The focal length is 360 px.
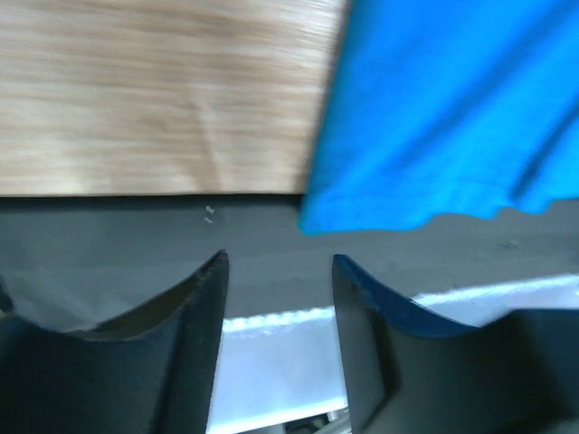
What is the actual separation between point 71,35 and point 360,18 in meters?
0.075

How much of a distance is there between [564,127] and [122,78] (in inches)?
6.58

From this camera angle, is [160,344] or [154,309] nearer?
[160,344]

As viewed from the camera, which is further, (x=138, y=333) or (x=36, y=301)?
(x=36, y=301)

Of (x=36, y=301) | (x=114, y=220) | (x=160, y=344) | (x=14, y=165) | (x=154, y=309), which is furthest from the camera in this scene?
(x=36, y=301)

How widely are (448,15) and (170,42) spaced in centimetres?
7.8

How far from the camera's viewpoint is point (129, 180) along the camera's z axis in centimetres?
12.5

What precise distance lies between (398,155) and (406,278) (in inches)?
5.05

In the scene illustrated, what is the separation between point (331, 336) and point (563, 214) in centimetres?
19.1

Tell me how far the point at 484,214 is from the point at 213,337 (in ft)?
0.482

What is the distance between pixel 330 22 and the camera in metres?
0.098

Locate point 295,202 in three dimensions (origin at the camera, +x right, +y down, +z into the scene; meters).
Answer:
(0.002, -0.007, 0.156)

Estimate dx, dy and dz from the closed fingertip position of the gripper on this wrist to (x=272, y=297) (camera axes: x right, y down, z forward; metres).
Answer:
(-0.007, 0.030, 0.067)

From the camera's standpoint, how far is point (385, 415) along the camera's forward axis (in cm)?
7.7

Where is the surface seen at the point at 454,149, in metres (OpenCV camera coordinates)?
(0.065, -0.028, 0.141)

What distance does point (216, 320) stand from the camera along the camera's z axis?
0.408 ft

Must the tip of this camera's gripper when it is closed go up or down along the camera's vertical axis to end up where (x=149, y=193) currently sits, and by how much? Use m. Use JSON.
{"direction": "up", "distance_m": 0.028}

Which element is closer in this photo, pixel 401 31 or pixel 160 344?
pixel 160 344

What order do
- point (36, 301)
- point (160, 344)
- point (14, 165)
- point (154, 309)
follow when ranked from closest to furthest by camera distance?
point (160, 344), point (154, 309), point (14, 165), point (36, 301)

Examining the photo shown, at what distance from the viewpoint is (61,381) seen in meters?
0.044

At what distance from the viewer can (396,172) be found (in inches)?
5.65

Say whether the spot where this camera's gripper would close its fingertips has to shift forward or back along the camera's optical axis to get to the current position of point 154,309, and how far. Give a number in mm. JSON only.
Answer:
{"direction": "back", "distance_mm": 60}

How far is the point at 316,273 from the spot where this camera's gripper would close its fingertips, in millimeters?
60

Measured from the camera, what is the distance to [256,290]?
20.5 cm

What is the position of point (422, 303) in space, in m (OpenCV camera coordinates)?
(0.107, 0.068, 0.285)

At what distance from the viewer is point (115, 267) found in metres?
0.158

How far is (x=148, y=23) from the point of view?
0.088 m
